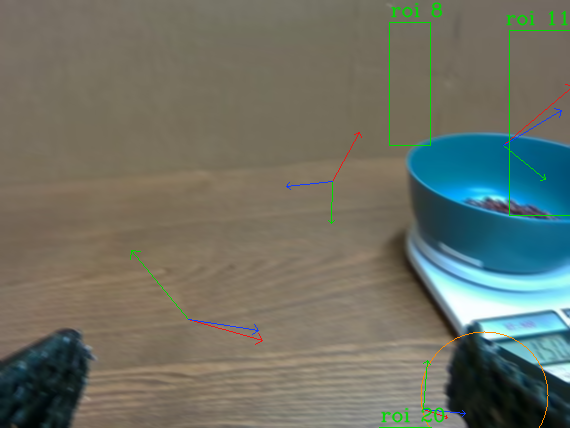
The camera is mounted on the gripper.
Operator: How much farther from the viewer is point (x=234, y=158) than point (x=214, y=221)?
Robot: 13.9 centimetres
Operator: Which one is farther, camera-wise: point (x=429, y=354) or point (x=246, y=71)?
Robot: Point (x=246, y=71)
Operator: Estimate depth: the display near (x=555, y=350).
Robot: 27.1 centimetres
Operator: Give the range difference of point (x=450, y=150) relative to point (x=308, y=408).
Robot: 13.9 centimetres
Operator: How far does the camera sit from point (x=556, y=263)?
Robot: 29.1 centimetres
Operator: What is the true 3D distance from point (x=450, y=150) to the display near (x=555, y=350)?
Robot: 20.5 centimetres
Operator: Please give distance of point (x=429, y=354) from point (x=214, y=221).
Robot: 28.4 centimetres
